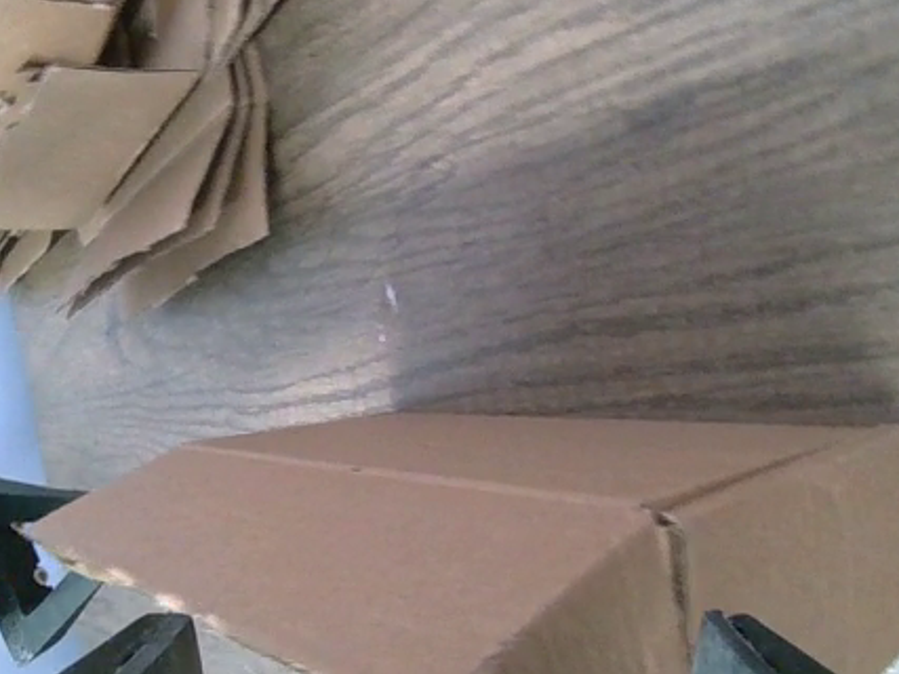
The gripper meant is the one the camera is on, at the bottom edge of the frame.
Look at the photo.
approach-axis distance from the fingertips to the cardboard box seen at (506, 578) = 23 mm
